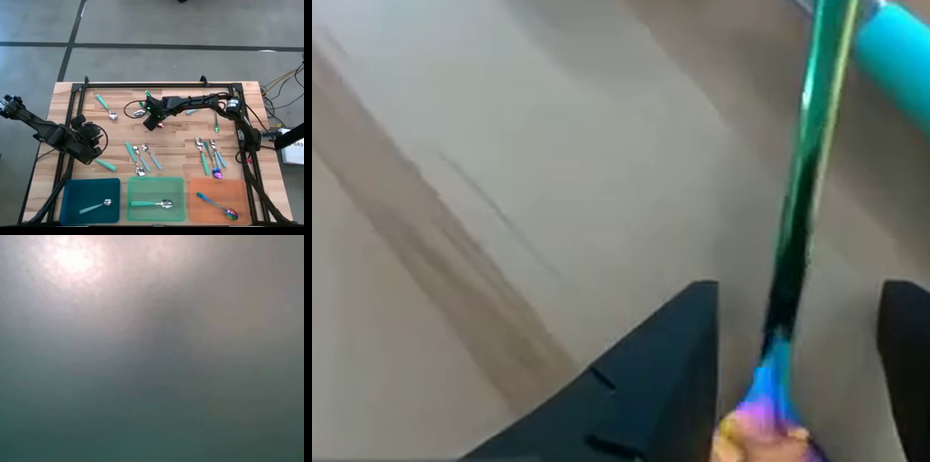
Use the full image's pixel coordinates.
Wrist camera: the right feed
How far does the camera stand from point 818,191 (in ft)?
0.336

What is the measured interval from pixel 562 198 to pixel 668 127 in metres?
0.020

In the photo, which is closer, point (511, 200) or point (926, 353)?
point (926, 353)

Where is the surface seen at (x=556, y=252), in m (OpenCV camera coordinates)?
(-0.010, 0.003, 0.115)

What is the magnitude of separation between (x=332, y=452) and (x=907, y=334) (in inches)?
3.62

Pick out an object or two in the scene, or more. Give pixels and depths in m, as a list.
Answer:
- iridescent spoon (805, 140): 0.101 m

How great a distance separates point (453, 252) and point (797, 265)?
55 millimetres

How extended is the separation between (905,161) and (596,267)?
0.167ft

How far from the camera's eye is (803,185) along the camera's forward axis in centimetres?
10.1

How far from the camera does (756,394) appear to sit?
103 mm

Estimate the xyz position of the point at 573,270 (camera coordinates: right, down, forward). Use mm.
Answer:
(-7, 6, 114)

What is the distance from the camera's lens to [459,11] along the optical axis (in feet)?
0.390

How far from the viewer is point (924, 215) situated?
102 millimetres

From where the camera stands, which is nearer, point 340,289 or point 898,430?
point 898,430

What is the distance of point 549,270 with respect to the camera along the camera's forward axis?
4.54 inches

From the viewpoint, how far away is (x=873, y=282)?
104 millimetres

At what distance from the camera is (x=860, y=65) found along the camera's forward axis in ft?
0.331
